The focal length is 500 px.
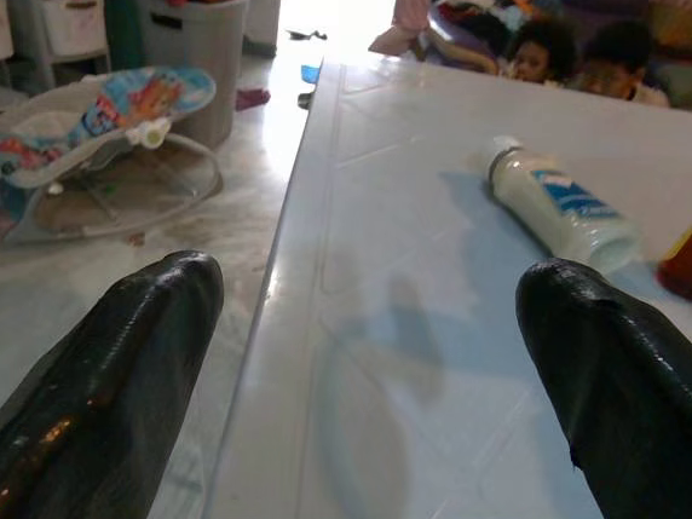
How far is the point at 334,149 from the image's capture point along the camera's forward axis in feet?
1.429

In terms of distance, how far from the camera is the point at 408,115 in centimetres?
54.1

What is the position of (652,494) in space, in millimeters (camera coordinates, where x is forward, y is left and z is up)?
(66, -41, -31)

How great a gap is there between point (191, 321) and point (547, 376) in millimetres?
66

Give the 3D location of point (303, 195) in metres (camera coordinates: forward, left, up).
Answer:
(0.365, 0.032, 0.048)

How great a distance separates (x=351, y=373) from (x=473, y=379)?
0.205 ft

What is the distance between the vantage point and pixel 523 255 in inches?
13.74

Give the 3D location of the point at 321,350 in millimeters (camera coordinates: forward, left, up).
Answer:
(244, 12, -45)

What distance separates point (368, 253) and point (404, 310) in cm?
5.3

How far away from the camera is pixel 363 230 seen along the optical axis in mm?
340

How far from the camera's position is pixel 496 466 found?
8.28 inches

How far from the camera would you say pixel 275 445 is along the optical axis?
0.199m

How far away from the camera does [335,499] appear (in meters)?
0.186

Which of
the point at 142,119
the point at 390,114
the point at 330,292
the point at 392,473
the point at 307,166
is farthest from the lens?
the point at 142,119

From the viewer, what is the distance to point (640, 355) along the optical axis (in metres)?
0.068

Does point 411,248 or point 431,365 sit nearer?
point 431,365

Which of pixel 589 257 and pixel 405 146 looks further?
pixel 405 146

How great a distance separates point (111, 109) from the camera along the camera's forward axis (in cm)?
144.2

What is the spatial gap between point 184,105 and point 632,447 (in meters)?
1.497

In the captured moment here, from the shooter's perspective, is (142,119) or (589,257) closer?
(589,257)

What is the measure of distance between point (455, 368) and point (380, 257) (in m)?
0.094

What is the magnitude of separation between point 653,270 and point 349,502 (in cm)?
29.9

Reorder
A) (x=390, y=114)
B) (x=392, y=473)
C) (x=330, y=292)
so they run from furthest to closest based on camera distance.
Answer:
1. (x=390, y=114)
2. (x=330, y=292)
3. (x=392, y=473)
